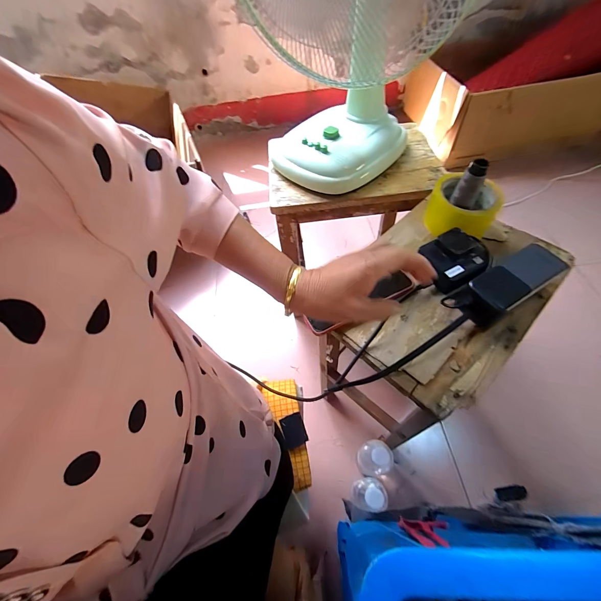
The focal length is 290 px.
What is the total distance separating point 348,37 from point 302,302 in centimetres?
56.7

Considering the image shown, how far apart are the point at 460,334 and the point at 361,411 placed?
0.458 metres

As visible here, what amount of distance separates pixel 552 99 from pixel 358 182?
3.280ft

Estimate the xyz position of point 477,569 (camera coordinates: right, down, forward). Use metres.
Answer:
(0.112, 0.170, 0.184)

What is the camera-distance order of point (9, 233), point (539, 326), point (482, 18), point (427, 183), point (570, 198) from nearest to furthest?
point (9, 233) → point (427, 183) → point (539, 326) → point (570, 198) → point (482, 18)

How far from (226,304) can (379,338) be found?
0.831 metres

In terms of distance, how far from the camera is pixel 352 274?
0.271 m

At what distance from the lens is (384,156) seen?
56.6cm

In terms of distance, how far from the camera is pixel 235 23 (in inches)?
47.39

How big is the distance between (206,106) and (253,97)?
9.60 inches

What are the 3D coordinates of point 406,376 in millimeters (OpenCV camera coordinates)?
(129, 93, 355)

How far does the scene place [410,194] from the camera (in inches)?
22.14

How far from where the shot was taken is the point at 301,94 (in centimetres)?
141.0

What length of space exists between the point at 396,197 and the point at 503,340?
32.6cm

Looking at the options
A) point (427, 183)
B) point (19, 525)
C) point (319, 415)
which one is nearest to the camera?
point (19, 525)

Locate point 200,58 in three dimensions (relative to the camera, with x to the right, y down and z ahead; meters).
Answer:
(-0.454, -1.093, 1.316)

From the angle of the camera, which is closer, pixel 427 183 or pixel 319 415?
pixel 427 183

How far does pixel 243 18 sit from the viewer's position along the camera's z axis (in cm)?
119.0

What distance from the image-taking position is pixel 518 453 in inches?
26.78

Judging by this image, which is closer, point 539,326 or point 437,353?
point 437,353

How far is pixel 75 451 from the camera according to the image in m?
0.144

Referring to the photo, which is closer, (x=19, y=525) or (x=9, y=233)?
(x=9, y=233)

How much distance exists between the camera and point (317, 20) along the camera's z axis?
20.47 inches
